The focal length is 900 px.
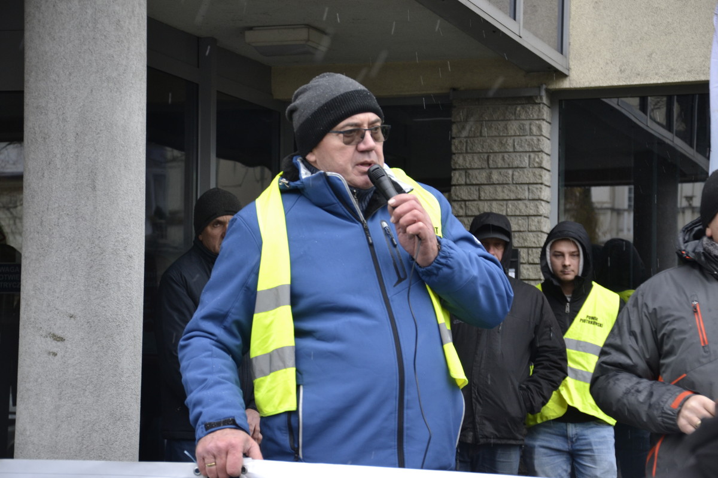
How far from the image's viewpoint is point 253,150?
8.51 m

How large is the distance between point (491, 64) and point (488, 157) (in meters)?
0.82

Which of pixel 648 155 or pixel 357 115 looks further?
pixel 648 155

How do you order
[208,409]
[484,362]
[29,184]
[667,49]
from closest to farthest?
1. [208,409]
2. [29,184]
3. [484,362]
4. [667,49]

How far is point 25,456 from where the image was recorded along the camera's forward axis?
12.8ft

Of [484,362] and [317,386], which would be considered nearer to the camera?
[317,386]

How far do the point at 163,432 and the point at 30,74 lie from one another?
224 centimetres

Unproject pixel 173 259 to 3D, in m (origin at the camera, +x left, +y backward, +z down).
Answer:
(1.53, -7.42, 0.17)

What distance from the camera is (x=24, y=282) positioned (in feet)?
13.0

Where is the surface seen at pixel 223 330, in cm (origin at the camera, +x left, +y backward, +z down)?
(41, -272, 28)

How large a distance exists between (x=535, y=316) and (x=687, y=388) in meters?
2.39

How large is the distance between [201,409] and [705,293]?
1.92 meters

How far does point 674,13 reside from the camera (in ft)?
25.0

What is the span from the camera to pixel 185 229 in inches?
296

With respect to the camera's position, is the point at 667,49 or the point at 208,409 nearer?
the point at 208,409

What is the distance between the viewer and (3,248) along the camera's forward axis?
21.0 ft

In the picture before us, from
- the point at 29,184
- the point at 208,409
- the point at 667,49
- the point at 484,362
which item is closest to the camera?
the point at 208,409

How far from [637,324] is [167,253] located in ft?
15.5

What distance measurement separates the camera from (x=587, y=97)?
321 inches

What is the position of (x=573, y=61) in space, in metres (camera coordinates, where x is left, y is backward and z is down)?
(-1.89, -7.95, -1.57)

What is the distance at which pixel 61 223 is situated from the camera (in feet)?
12.8

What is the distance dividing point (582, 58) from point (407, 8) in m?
2.20

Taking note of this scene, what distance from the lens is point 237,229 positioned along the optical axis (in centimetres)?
281
